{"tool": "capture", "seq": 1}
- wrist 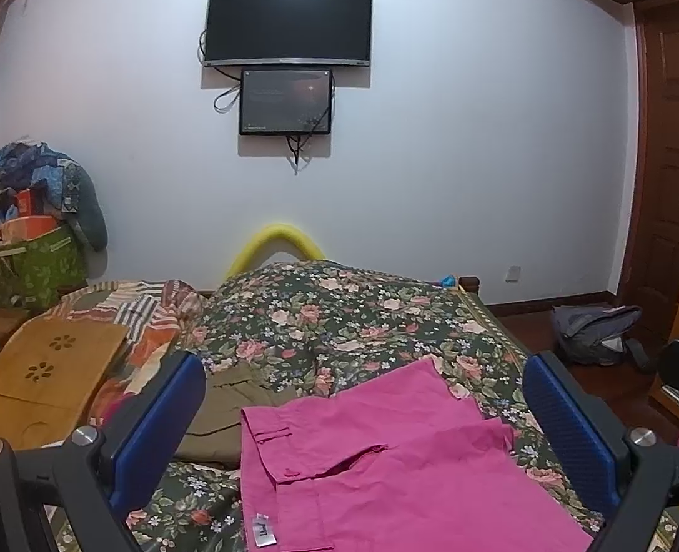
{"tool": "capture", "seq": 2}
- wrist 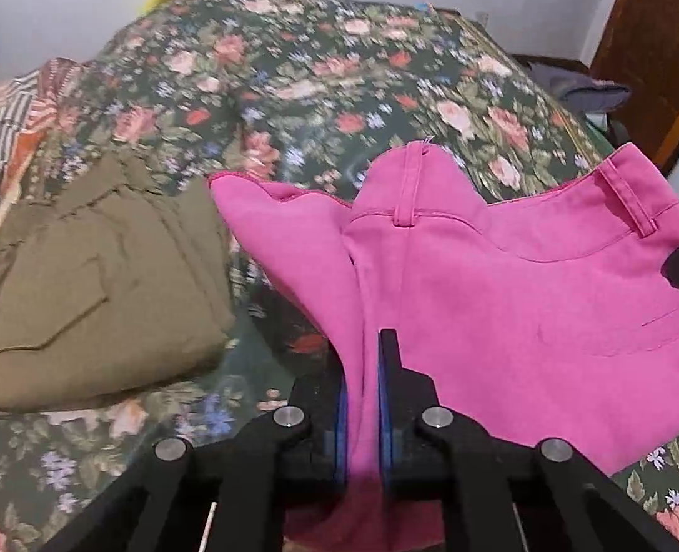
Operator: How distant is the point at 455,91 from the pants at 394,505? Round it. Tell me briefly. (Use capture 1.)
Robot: The 3D distance between the pants at 394,505 and the point at 455,91 comes to 179 centimeters.
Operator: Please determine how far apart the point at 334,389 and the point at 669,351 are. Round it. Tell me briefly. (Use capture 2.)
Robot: Taking depth into account, the point at 334,389 and the point at 669,351 are 16 centimeters apart.
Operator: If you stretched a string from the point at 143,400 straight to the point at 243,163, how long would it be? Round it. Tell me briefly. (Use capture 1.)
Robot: distance from the point at 143,400 to the point at 243,163 is roughly 169 centimeters
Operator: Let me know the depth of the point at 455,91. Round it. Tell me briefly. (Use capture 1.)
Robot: The distance between the lens and the point at 455,91 is 164 centimeters.
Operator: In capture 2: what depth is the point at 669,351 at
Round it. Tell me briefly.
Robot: The range from the camera to the point at 669,351 is 13 centimeters.
